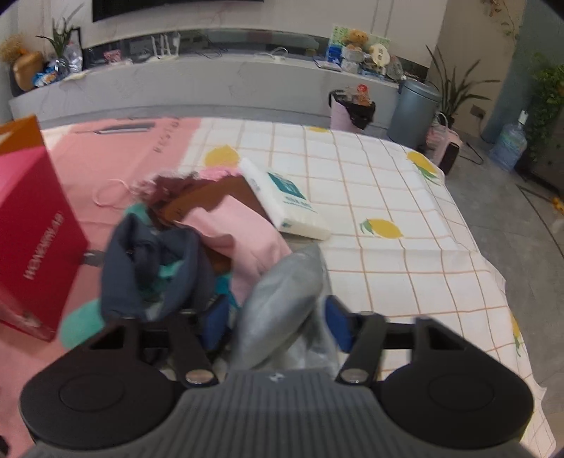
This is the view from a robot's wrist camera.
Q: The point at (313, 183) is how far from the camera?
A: 31.7 centimeters.
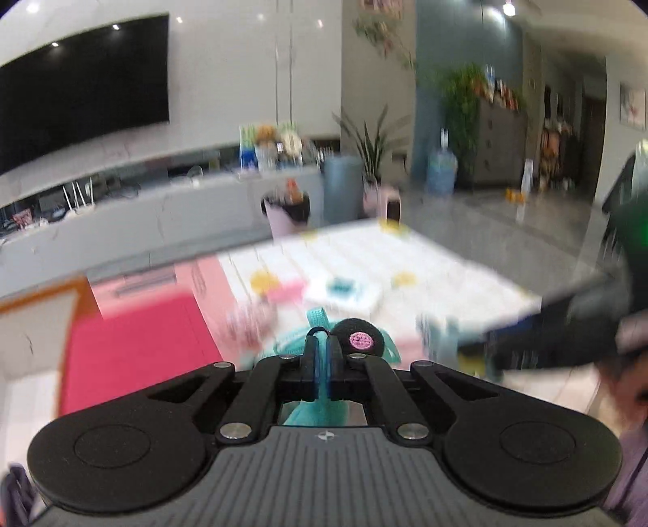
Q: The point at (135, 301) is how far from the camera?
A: 39.5 centimeters.
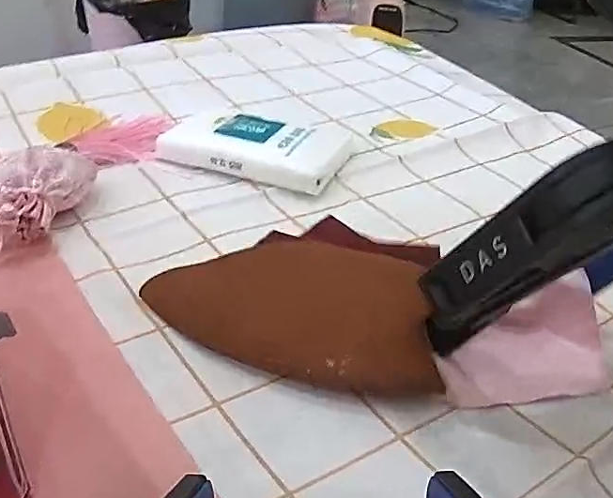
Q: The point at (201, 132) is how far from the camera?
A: 40.2 centimeters.
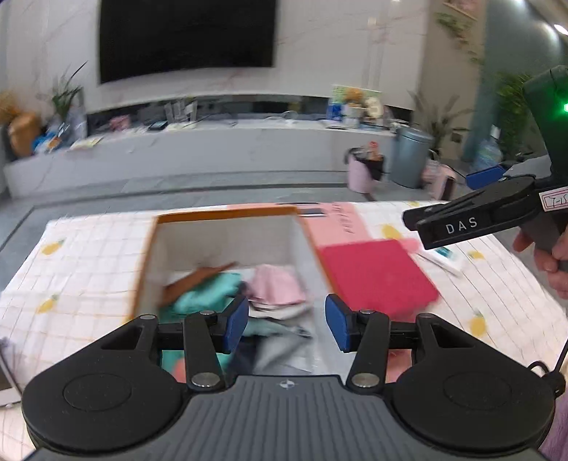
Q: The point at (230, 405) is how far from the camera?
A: 5.2 centimeters.
